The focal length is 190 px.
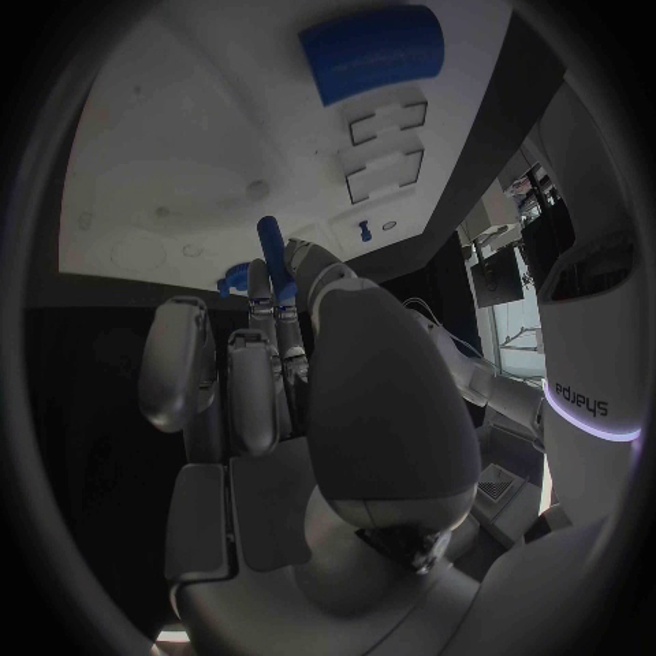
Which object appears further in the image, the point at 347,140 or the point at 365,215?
the point at 365,215

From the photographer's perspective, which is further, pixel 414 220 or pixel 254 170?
pixel 414 220

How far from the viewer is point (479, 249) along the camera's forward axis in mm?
1195

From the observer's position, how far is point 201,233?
137 millimetres

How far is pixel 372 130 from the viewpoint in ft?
0.31

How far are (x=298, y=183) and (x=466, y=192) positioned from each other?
25.9 centimetres

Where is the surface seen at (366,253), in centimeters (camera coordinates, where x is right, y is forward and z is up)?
(9.0, 36.2, 12.3)

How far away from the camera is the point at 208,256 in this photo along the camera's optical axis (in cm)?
18.8

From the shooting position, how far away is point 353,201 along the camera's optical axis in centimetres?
15.5

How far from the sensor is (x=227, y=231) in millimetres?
155

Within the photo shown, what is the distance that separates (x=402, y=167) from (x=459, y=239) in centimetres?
167.9

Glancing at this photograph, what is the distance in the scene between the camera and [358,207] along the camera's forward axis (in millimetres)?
197

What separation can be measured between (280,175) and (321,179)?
4.3 centimetres

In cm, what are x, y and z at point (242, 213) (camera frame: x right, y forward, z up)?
(-7.1, 14.0, 8.0)

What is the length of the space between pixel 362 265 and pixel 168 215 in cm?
39.9

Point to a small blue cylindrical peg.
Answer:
(275, 256)

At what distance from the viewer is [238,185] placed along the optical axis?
0.11 metres
